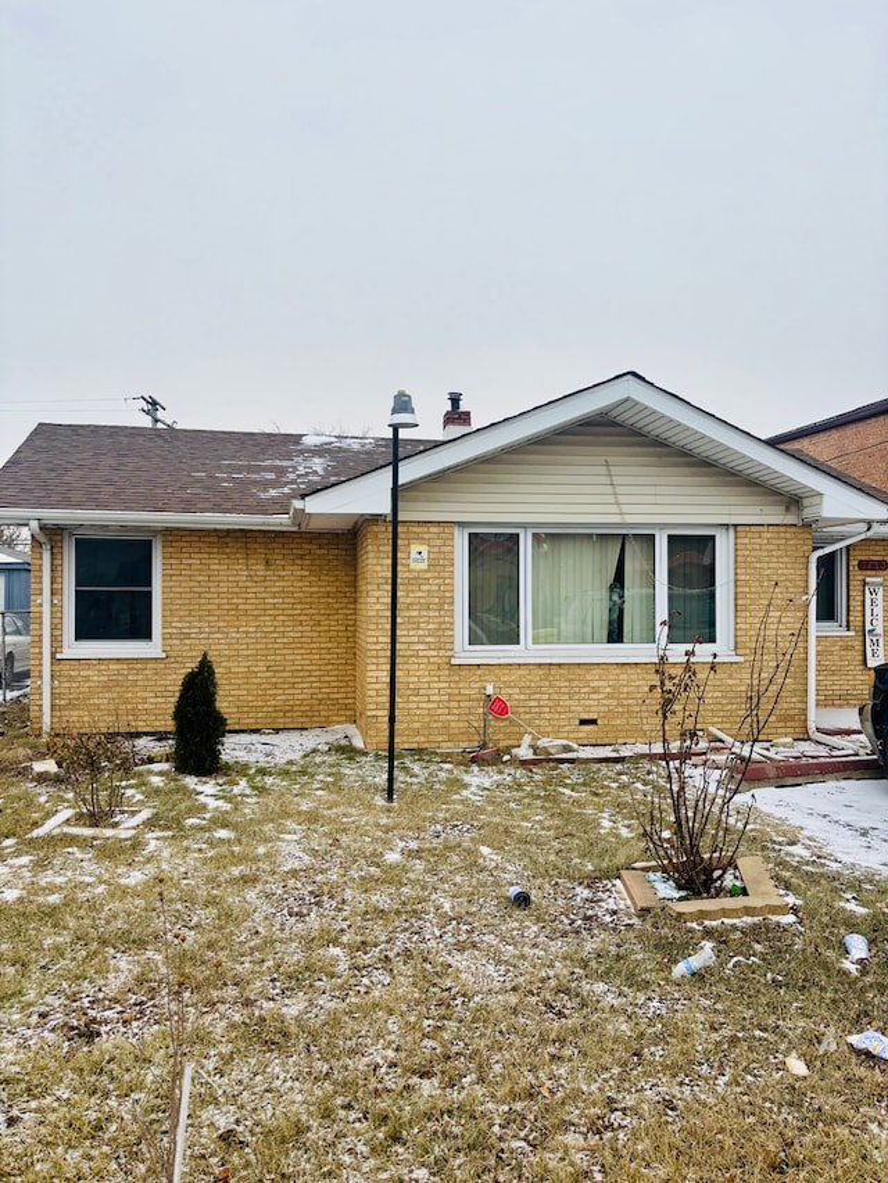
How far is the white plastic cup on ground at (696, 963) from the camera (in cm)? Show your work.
Endpoints: (673, 978), (714, 950)
True size ≈ 23.7 cm
Size in pixels = √((714 - 673)² + (978 - 950)²) = 50 px
Focal length ≈ 770 px
Distance = focal length · true size / size in pixels = 770 · 23.7 / 50 = 365.0 cm
